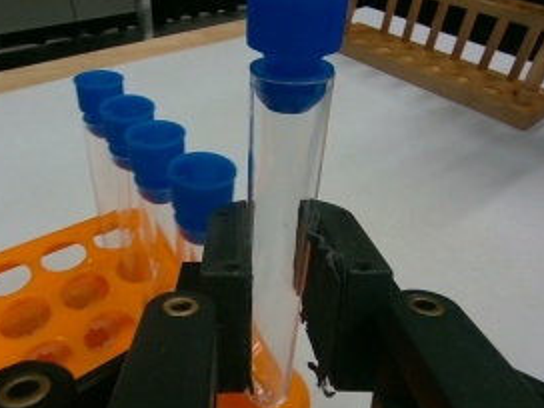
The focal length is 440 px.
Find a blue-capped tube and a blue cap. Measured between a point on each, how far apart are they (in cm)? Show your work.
Blue-capped tube: at (297, 11), depth ≈ 5.6 cm
Blue cap: at (203, 171), depth ≈ 10.5 cm
Offset in the image plane ≈ 2.2 cm
Depth offset = 10.5 - 5.6 = 4.9 cm
Total distance = √(offset in the image plane² + depth offset²) = √(2.2² + 4.9²) = 5.4 cm
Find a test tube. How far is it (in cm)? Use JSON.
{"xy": [99, 85], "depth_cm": 14.4}
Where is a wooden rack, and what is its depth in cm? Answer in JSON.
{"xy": [515, 99], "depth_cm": 38.6}
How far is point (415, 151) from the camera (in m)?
0.341
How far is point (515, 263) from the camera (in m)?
0.254
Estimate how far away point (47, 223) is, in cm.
26.3
